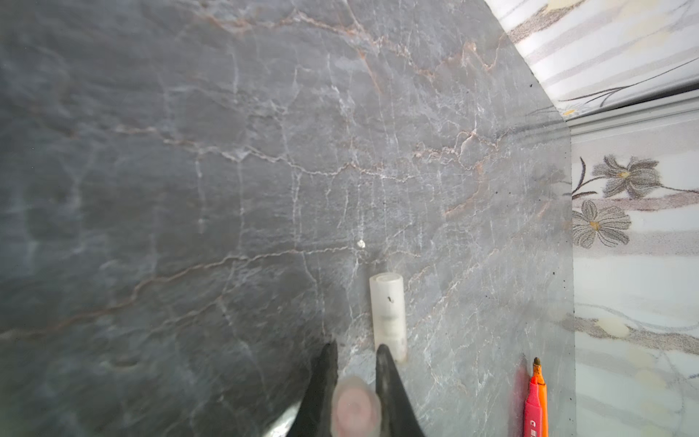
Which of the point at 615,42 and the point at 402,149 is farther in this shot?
the point at 615,42

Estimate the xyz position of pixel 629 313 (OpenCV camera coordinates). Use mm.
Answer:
(559, 187, 501)

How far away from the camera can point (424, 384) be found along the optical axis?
0.14 meters

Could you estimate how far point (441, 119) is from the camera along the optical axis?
0.16m

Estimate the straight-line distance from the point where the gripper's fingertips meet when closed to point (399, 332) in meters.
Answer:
0.02

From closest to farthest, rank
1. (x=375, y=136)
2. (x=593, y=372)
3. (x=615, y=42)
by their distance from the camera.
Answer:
(x=375, y=136) < (x=615, y=42) < (x=593, y=372)

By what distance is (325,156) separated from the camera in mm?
101

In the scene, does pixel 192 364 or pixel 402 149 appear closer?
pixel 192 364

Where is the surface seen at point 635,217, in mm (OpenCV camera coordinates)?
(567, 3, 498)

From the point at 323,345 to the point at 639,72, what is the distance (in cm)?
63.5

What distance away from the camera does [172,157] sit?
67 mm

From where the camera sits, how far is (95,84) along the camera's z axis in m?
0.06

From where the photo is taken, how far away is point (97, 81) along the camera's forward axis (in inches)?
2.29

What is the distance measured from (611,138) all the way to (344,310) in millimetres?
721

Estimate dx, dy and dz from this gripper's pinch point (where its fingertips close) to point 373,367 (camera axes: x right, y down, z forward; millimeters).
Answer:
(8, 16, 22)

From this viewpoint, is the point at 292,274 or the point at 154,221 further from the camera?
the point at 292,274

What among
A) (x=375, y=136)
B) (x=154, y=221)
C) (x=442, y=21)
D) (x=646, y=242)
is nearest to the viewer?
(x=154, y=221)

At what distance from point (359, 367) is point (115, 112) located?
118 millimetres

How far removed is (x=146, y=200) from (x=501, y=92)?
11.14 inches

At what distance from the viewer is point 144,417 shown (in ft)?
0.20

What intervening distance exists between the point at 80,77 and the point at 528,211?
1.165ft

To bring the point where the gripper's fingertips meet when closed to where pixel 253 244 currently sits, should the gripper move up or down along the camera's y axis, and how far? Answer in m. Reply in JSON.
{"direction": "up", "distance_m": 0.042}

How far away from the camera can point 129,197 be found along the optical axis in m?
0.06

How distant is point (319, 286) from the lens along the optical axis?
0.10 metres

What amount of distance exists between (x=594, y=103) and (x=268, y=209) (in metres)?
0.70

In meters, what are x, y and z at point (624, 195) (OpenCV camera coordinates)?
(0.557, -0.041, 0.509)

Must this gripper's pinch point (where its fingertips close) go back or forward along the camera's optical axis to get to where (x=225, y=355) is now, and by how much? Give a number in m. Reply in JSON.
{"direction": "back", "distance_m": 0.019}
